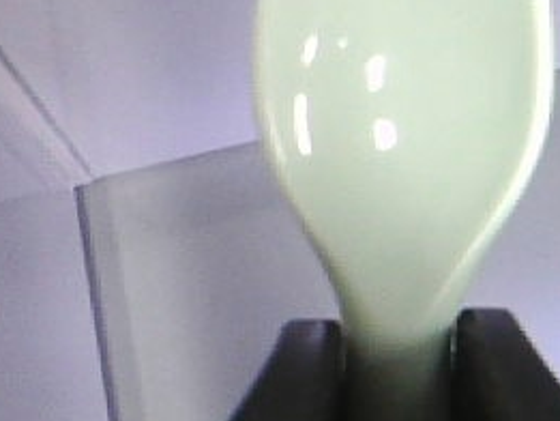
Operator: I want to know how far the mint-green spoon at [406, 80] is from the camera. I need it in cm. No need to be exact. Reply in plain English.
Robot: The camera sees the mint-green spoon at [406, 80] at a depth of 12 centimeters.
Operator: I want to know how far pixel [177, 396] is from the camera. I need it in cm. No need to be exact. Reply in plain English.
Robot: The camera sees pixel [177, 396] at a depth of 129 centimeters.
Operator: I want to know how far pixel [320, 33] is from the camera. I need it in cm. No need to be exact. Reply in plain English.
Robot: The camera sees pixel [320, 33] at a depth of 12 centimeters.
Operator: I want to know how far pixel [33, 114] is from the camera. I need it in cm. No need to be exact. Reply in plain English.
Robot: The camera sees pixel [33, 114] at a depth of 105 centimeters.
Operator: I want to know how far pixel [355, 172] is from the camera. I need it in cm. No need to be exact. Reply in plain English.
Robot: The camera sees pixel [355, 172] at a depth of 12 centimeters.
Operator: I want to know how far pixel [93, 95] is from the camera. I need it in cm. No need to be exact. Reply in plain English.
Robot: The camera sees pixel [93, 95] at a depth of 105 centimeters.
